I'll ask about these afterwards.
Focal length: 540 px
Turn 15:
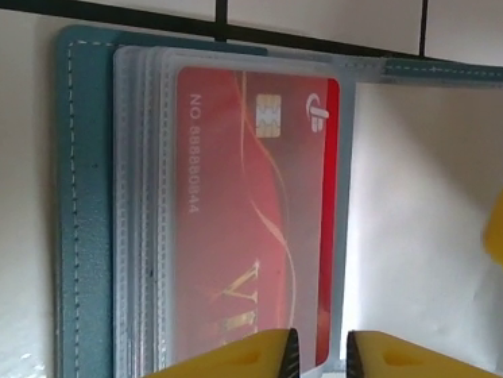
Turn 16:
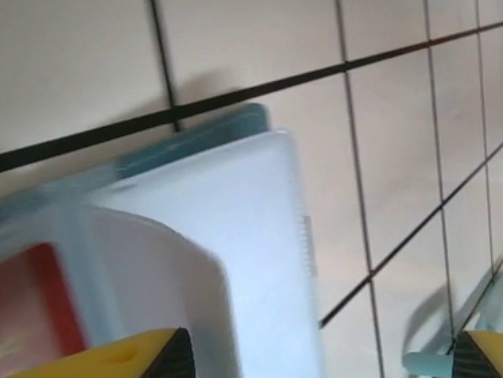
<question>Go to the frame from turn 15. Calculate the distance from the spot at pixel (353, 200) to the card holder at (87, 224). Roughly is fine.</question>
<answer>About 80 millimetres</answer>
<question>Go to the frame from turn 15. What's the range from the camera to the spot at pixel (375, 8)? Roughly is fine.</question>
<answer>About 181 millimetres</answer>
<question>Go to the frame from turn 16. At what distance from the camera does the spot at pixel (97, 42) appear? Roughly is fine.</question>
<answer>About 135 millimetres</answer>
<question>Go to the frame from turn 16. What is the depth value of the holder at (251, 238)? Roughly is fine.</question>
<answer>About 152 millimetres</answer>
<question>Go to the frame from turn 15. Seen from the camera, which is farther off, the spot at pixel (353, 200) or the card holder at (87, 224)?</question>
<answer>The spot at pixel (353, 200)</answer>
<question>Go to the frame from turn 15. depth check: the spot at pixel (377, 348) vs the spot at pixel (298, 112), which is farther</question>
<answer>The spot at pixel (298, 112)</answer>
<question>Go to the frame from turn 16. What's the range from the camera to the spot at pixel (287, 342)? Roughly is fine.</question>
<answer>About 170 millimetres</answer>
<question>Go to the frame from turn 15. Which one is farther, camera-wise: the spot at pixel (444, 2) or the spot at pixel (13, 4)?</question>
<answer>The spot at pixel (444, 2)</answer>
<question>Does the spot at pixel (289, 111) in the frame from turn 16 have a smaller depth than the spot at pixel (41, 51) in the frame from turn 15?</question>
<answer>No</answer>
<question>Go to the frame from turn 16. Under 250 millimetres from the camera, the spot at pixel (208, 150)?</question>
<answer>Yes</answer>
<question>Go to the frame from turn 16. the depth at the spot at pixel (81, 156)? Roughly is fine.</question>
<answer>About 134 millimetres</answer>
